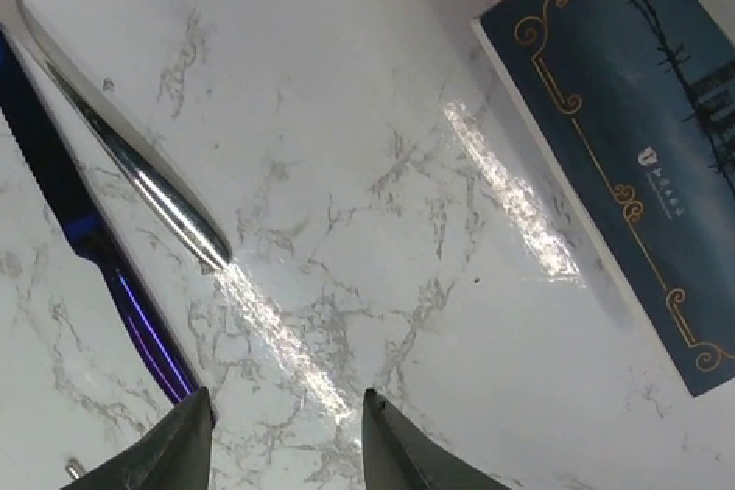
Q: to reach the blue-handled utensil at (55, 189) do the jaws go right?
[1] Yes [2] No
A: [2] No
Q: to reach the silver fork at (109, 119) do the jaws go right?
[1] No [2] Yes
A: [1] No
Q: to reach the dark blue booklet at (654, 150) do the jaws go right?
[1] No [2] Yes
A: [2] Yes
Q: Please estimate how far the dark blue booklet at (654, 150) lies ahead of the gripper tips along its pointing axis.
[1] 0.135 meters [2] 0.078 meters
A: [2] 0.078 meters
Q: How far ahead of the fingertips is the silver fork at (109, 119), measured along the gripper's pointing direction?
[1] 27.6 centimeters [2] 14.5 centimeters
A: [2] 14.5 centimeters
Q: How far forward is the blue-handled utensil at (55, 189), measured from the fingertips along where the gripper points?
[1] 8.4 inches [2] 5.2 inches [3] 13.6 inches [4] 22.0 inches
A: [2] 5.2 inches
